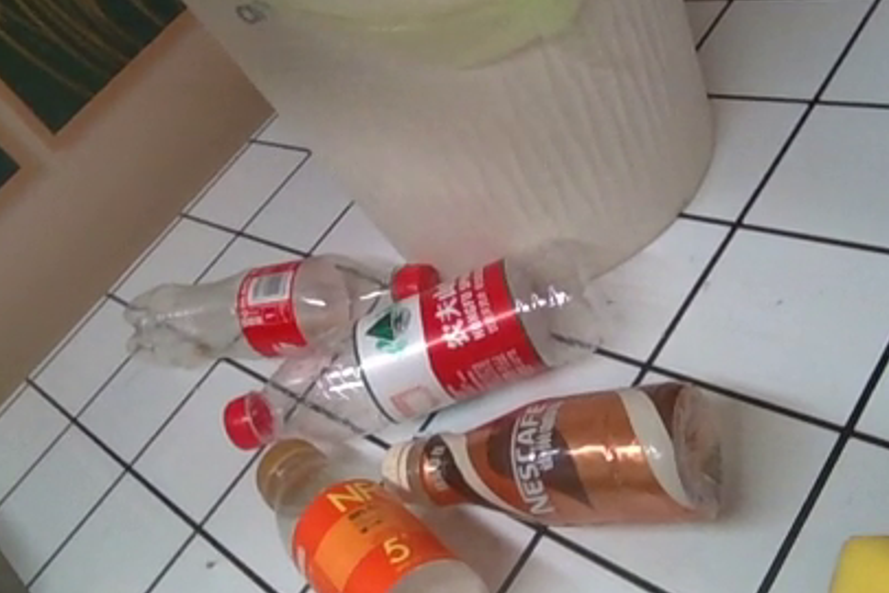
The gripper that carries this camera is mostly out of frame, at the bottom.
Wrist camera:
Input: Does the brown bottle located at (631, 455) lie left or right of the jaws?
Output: right
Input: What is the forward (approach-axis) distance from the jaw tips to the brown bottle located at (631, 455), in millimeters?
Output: around 208mm
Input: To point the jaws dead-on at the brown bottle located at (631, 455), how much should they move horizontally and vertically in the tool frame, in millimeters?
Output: right by 96mm; down by 148mm
